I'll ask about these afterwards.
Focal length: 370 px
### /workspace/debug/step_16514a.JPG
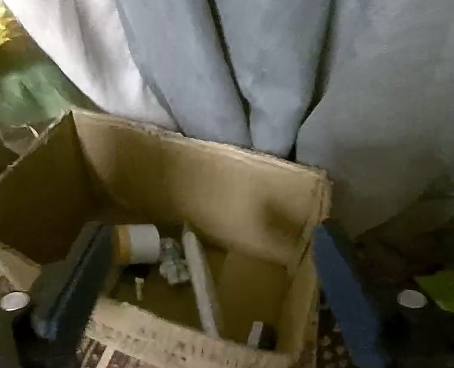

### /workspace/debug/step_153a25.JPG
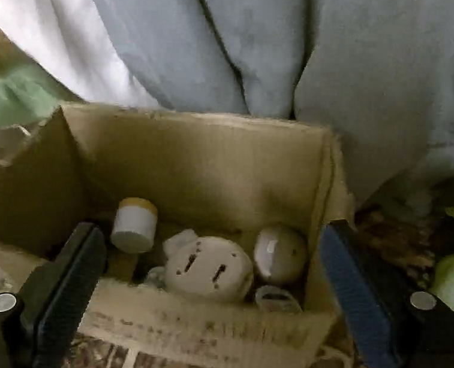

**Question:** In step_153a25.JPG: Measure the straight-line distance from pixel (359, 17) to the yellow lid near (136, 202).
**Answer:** 250 millimeters

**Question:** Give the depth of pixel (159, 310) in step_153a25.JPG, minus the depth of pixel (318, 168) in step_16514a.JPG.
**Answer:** -89 millimeters

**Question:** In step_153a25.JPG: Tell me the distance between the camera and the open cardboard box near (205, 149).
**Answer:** 292 millimeters

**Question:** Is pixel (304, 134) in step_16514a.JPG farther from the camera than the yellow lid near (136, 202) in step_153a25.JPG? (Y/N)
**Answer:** N

